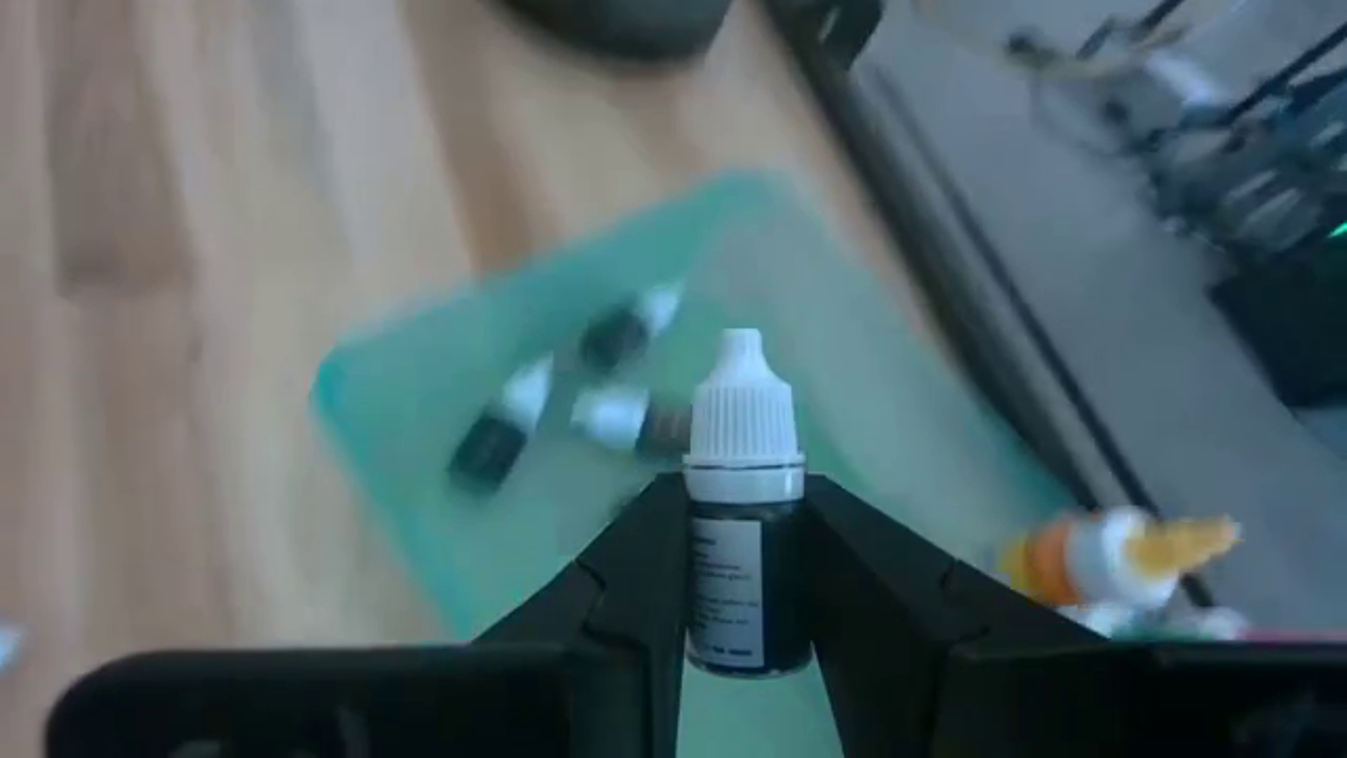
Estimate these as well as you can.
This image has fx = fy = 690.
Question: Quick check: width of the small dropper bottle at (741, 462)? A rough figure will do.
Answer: 15 mm

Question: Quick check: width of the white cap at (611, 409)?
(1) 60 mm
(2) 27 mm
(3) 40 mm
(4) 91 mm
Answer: (2)

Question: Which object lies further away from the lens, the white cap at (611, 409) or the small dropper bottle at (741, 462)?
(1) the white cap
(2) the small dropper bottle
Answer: (1)

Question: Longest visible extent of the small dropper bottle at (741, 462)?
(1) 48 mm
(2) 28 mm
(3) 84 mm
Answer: (1)

